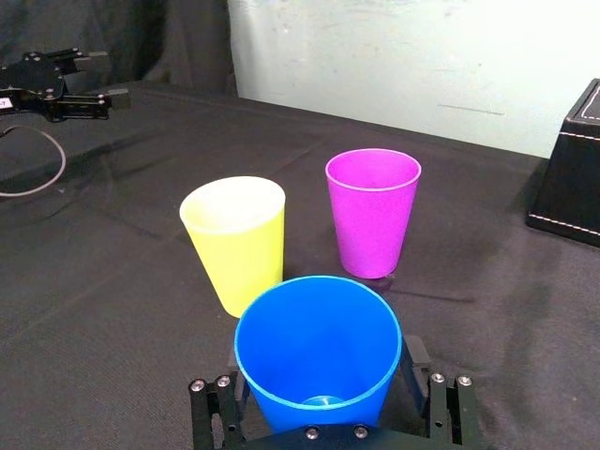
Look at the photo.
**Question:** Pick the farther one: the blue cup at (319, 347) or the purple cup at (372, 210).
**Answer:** That's the purple cup.

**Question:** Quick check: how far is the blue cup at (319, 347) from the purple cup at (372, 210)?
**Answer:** Estimated: 9.5 cm.

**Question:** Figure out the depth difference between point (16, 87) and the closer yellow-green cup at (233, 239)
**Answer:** 13.6 cm, approximately.

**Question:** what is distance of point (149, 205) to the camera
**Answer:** I'd estimate 38.9 cm.

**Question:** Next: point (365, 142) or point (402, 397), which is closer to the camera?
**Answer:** The closer one is point (402, 397).

